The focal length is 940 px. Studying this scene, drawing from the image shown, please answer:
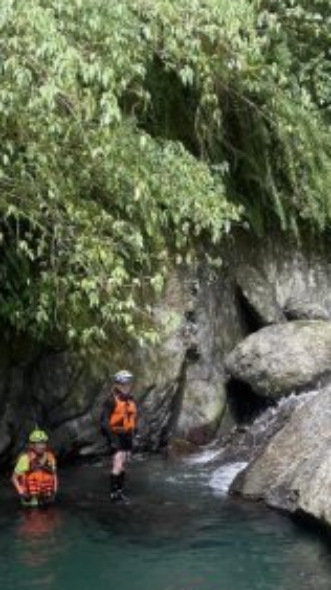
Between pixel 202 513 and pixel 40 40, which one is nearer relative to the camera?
pixel 40 40

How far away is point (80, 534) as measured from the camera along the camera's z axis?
10401 mm

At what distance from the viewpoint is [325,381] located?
14.0m

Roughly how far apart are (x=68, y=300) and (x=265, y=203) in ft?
21.6

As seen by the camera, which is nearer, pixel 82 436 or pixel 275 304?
pixel 82 436

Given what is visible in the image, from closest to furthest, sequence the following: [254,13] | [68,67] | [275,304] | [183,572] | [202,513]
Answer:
[68,67] < [183,572] < [202,513] < [254,13] < [275,304]

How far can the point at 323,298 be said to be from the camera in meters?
17.3

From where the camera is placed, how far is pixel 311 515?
961 cm

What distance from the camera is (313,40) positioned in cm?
1661

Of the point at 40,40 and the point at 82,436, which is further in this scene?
the point at 82,436

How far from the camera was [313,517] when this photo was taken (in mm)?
9747

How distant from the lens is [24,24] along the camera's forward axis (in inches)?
298

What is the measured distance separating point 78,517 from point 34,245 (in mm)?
3229

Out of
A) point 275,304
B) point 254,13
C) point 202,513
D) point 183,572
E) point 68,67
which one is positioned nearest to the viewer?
point 68,67

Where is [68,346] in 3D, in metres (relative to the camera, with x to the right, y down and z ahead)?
(-1.33, 0.71, 12.94)

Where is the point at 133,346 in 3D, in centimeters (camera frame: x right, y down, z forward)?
(-47, 76, 1380)

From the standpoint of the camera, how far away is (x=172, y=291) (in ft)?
47.7

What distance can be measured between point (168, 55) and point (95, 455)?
18.8ft

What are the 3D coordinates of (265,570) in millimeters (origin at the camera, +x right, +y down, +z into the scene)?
(967, 2679, 8955)

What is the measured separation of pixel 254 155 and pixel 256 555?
309 inches

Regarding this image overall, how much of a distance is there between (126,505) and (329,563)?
10.7ft

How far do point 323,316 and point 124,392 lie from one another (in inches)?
228

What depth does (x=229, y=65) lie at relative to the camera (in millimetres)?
12695
